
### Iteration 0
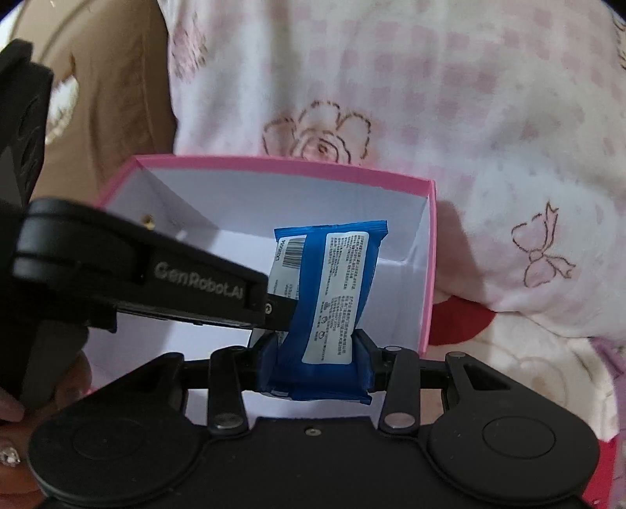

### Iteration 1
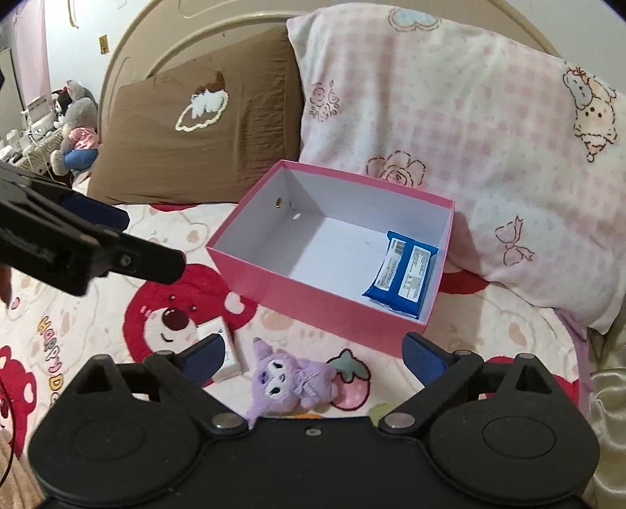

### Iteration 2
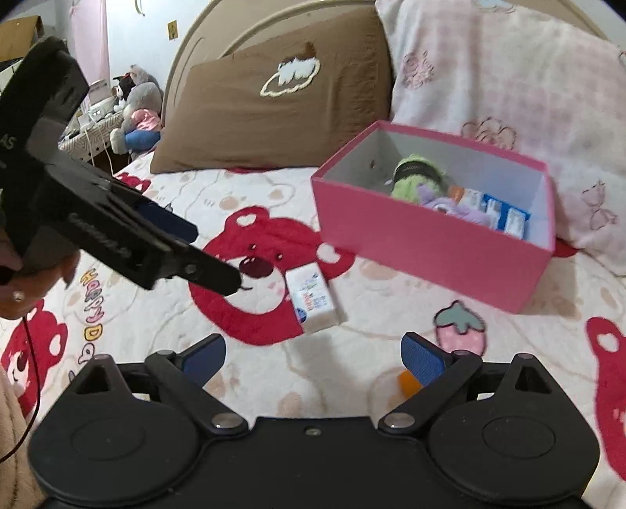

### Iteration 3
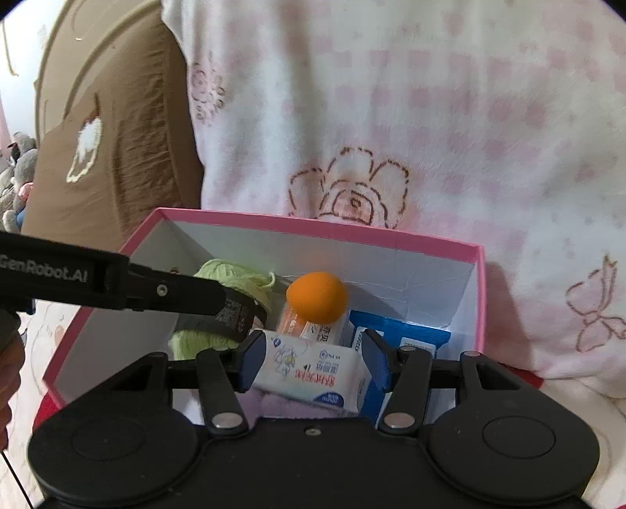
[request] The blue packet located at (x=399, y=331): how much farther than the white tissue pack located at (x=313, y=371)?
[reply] Roughly 1.3in.
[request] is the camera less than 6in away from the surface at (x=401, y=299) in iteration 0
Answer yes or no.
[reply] No
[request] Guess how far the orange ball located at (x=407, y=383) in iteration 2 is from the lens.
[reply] I'd say 10.0in.
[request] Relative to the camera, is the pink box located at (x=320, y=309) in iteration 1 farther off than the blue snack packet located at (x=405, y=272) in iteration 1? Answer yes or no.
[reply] No
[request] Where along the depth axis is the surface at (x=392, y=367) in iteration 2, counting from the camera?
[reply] About 10.8in.
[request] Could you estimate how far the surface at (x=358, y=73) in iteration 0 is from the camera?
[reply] About 7.3in.
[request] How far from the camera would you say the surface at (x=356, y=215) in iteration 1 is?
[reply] Its depth is about 19.1in.
